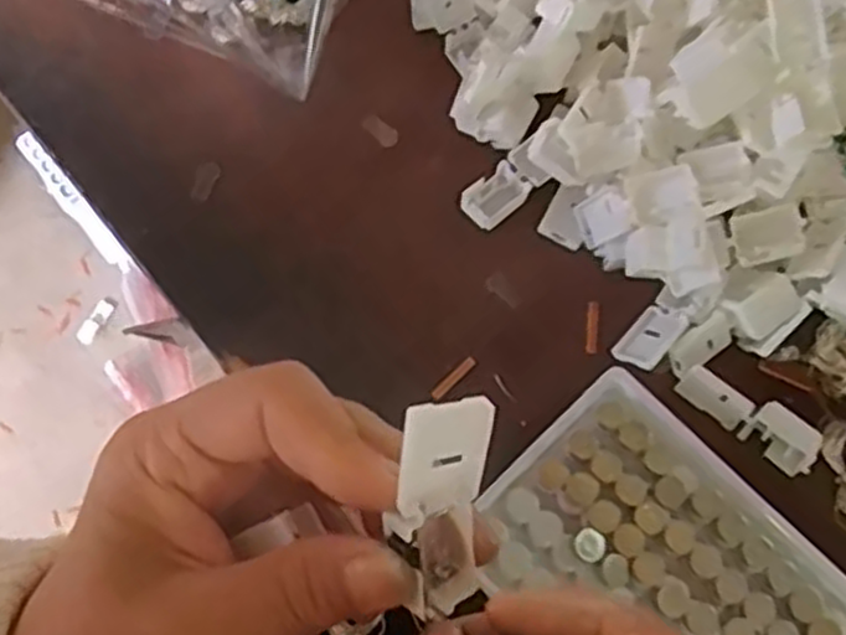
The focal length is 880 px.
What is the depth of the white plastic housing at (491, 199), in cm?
37.0
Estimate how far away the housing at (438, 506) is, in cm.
19.8
